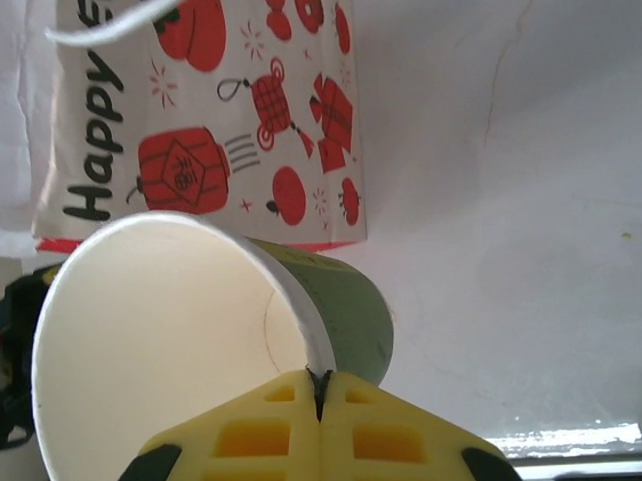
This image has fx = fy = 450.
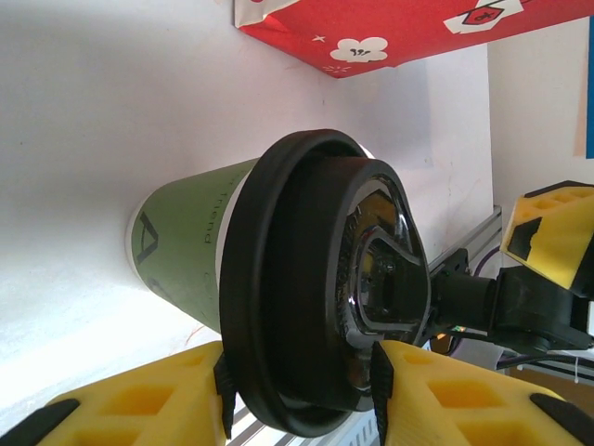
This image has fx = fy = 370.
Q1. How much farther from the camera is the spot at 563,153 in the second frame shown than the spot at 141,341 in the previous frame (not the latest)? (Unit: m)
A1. 0.451 meters

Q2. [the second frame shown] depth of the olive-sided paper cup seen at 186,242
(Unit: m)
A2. 0.125 meters

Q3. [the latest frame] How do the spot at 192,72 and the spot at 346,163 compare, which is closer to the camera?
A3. the spot at 346,163

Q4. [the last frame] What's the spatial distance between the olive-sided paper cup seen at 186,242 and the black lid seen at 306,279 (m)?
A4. 0.058 meters

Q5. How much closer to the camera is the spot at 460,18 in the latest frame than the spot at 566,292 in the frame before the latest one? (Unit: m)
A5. 0.106 meters

